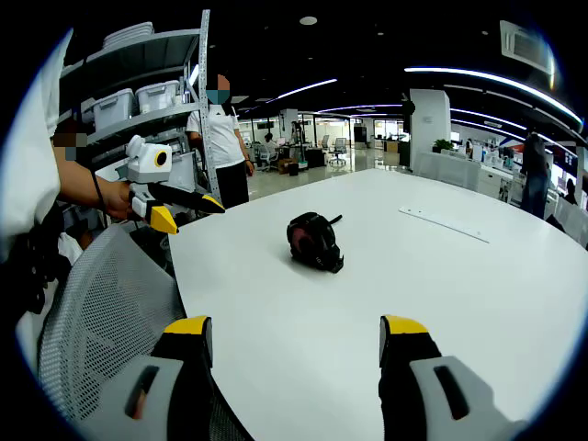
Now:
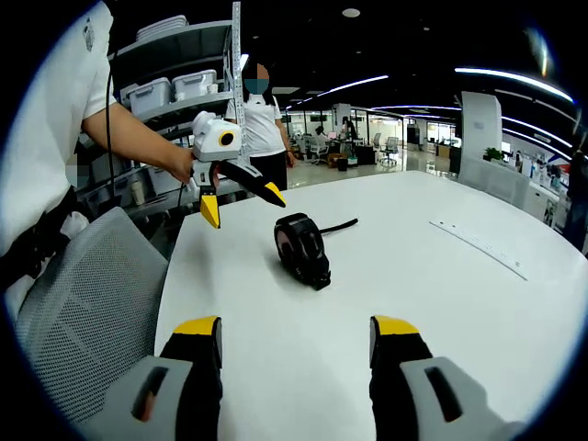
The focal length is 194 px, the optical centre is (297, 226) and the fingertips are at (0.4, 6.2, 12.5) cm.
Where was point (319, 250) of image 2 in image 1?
[332, 240]
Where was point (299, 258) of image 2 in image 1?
[318, 249]
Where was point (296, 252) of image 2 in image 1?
[316, 244]
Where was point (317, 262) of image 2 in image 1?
[332, 250]
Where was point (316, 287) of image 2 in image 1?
[334, 271]
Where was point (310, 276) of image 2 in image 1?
[329, 262]
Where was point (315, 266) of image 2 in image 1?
[333, 253]
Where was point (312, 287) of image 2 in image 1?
[331, 272]
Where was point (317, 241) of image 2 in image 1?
[332, 232]
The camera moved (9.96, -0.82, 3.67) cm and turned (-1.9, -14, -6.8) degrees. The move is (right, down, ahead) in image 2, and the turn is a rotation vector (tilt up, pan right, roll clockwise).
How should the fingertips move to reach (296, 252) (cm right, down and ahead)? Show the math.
In image 1: (316, 244)
Lens distortion: small
With the camera's turn undone = (316, 244) rotated by (1.9, 14, 6.8) degrees = (364, 243)
Shift in x = 364 − 296 = 68 px
Pixels from centre = 364 − 297 = 67 px
Depth = (focal length × move right − pixels from centre × move ahead) ÷ shift = (194 × 9.96 − 67 × 3.67) ÷ 68 = (1932.24 − 245.89) ÷ 68 = 1686.35 ÷ 68 = 24.8 cm
Right of the camera = (x − centre x) × depth ÷ focal length = (296 − 297) × 24.8 ÷ 194 = -0.1 cm
Down from the camera = (y − centre y) × depth ÷ focal length = (252 − 226) × 24.8 ÷ 194 = 3.3 cm
From the fingertips = (right, down, depth) − fingertips = (-0.1, 3.3, 24.8) − (0.4, 6.2, 12.5) = (-0.5, -2.9, 12.3) cm
Would the fingertips close on that exact spot? no
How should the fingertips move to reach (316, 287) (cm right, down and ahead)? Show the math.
In image 1: (334, 271)
Lens distortion: small
With the camera's turn undone = (334, 271) rotated by (1.9, 14, 6.8) degrees = (380, 275)
Shift in x = 380 − 316 = 64 px
Pixels from centre = 380 − 297 = 83 px
Depth = (focal length × move right − pixels from centre × move ahead) ÷ shift = (194 × 9.96 − 83 × 3.67) ÷ 64 = (1932.24 − 304.61) ÷ 64 = 1627.63 ÷ 64 = 25.4 cm
Right of the camera ≈ 2.6 cm
Down from the camera ≈ 8.2 cm
From the fingertips = (right, down, depth) − fingertips = (2.6, 8.2, 25.4) − (0.4, 6.2, 12.5) = (2.2, 2.0, 12.9) cm
Would the fingertips close on that exact spot? no
